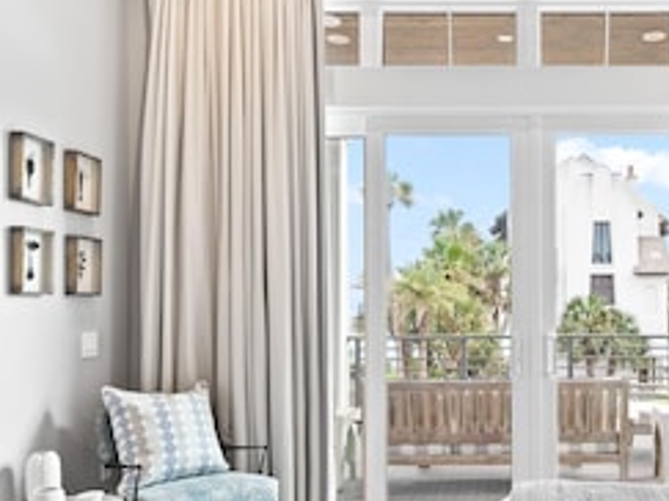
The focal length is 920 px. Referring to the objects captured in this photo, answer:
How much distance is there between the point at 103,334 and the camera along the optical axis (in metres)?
4.32

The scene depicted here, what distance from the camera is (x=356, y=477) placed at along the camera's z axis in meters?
4.49

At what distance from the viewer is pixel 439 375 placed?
14.5 ft

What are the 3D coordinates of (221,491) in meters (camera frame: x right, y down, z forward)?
(-0.43, 0.97, 3.79)

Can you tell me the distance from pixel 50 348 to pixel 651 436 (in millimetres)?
2672

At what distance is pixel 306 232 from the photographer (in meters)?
4.32

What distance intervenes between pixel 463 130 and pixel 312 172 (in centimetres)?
76

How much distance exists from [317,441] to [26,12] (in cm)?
210

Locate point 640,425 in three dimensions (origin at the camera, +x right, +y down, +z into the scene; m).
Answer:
(1.47, 0.85, 4.22)

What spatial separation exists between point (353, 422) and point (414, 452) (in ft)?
1.09

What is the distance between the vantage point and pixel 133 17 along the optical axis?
15.2 ft

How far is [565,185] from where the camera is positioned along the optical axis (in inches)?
171

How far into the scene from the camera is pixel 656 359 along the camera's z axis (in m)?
4.23

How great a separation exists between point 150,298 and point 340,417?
1030 mm

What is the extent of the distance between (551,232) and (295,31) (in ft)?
4.92

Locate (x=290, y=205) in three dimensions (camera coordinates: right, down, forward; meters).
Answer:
(-0.18, -0.20, 4.33)

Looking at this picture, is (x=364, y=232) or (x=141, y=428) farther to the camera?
(x=364, y=232)

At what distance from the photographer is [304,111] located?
4347mm

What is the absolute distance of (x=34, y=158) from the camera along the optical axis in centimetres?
374
